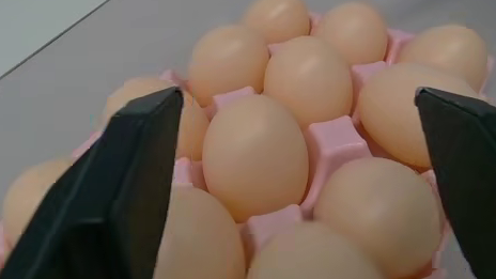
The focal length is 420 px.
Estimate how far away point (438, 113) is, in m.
0.094
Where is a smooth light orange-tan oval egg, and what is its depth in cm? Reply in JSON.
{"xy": [375, 200], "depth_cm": 12.3}
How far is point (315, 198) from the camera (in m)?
0.150
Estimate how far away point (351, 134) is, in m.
0.161
